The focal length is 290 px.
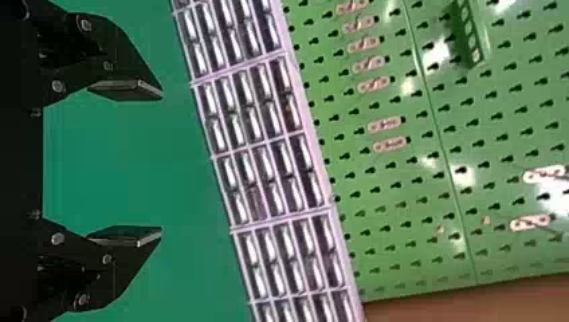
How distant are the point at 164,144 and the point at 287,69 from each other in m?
0.275

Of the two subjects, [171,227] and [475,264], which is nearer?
[171,227]

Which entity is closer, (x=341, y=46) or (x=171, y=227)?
(x=171, y=227)

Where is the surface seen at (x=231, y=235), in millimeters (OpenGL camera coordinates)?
(-118, -157, -631)

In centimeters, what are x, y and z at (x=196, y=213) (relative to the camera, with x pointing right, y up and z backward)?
(-17.0, -9.6, -55.0)

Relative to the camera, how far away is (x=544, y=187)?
2.071ft

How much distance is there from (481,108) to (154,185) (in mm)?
695

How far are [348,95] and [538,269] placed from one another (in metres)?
0.583

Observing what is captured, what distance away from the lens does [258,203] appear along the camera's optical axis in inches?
24.27

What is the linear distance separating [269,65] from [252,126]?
12.9cm

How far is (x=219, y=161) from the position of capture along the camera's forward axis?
0.626 m

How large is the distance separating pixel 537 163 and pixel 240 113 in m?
0.656

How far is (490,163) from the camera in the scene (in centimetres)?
65.0

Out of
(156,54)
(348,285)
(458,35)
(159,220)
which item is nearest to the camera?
(159,220)

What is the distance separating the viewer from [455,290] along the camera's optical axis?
0.693 m

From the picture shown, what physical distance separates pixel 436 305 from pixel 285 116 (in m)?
0.565

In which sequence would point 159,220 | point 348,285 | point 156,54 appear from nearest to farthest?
point 159,220 → point 156,54 → point 348,285

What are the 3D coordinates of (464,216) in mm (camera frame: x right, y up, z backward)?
(417, -124, -670)

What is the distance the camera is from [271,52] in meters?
0.586

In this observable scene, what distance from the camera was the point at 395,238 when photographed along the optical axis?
70.5cm

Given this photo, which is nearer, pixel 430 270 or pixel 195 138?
pixel 195 138

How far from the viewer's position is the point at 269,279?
617 mm

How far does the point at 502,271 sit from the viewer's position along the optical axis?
0.661 metres
